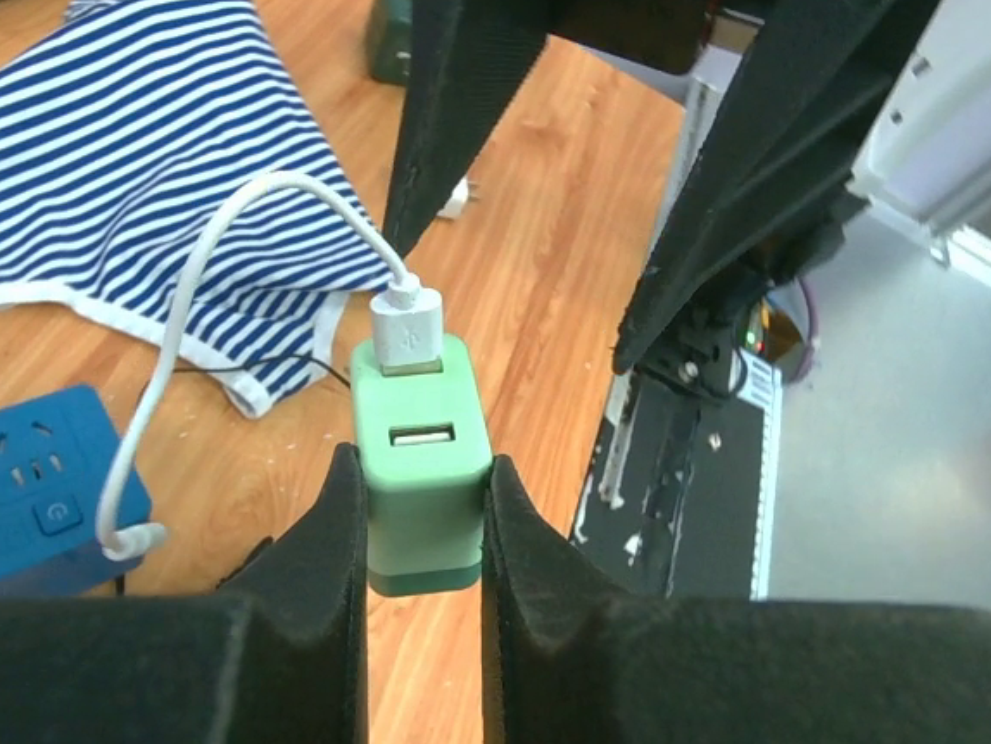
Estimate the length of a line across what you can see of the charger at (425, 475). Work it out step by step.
Actual span: about 4.7 cm
Endpoints: (416, 364), (436, 591)
Apparent span = sqrt((436 - 416)^2 + (591 - 364)^2) = 228 px
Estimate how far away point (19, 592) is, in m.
0.26
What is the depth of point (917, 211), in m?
0.77
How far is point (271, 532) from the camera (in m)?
0.36
